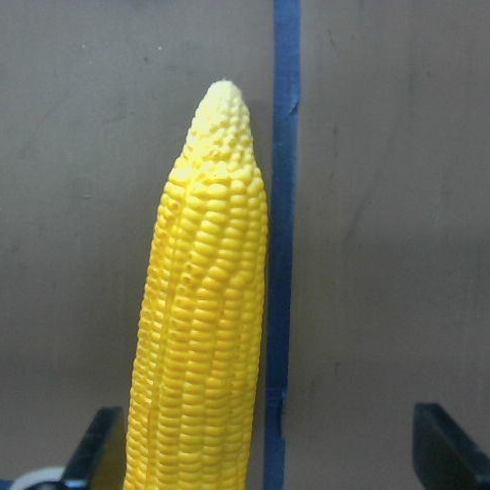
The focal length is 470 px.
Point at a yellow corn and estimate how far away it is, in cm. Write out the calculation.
Location: (197, 359)
Edges: (146, 282), (263, 295)
Size in pixels = √((263 − 146)² + (295 − 282)²) = 118 px
Physical size ≈ 4.5 cm
Depth = focal length × physical size / size in pixels = 470 × 4.5 / 118 = 17.9 cm
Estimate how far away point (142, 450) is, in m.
0.18
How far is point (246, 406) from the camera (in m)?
0.18
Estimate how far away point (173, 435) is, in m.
0.17
